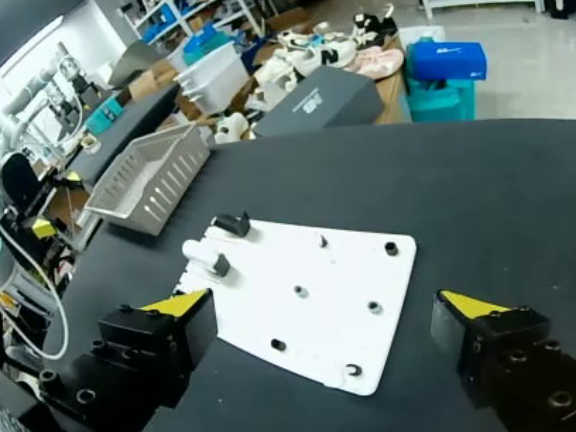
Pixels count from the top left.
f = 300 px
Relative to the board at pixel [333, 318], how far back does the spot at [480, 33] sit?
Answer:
Around 56.4 inches.
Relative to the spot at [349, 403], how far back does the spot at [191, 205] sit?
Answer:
Around 12.2 inches.
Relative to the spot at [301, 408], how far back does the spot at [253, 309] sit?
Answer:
Around 3.3 inches.
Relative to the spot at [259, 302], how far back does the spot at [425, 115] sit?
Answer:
Around 29.0 inches.
